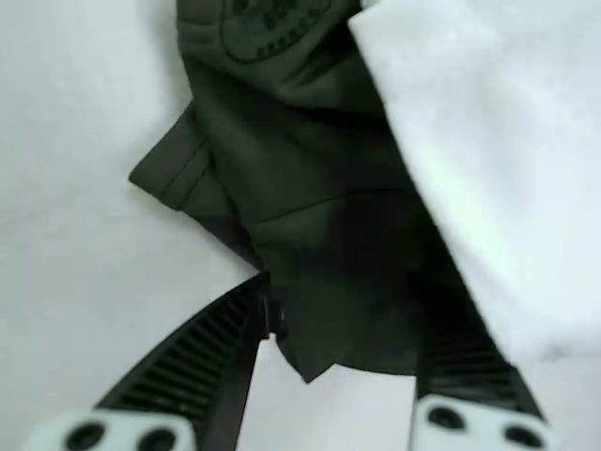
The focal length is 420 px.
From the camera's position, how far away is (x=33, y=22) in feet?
0.449

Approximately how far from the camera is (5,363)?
174mm

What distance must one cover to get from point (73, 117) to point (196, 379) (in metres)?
0.105

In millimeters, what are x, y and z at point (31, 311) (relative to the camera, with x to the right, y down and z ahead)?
(-105, 33, 166)

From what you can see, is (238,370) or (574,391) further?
(574,391)

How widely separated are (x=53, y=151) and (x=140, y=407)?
0.107m

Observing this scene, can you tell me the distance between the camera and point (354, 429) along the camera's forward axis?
0.172 metres

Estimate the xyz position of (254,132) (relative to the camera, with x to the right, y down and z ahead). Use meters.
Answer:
(-0.014, -0.029, 0.131)

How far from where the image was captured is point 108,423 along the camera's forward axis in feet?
0.237

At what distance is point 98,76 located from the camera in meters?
0.141

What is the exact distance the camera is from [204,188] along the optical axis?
140 mm

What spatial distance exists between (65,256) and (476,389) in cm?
14.5

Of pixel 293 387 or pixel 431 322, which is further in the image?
pixel 293 387

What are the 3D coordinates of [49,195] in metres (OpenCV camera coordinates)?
(-0.090, -0.011, 0.153)

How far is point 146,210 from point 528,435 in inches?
5.11

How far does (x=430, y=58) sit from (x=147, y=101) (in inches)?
3.72

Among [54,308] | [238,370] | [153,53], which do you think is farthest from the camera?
[54,308]

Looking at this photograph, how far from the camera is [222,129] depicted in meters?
0.131

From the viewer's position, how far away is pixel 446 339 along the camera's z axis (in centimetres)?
9.7

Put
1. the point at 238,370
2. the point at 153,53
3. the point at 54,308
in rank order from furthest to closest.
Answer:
the point at 54,308, the point at 153,53, the point at 238,370

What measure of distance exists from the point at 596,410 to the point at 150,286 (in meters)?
0.178

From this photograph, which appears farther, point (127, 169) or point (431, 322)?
point (127, 169)

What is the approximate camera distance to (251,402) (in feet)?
0.564
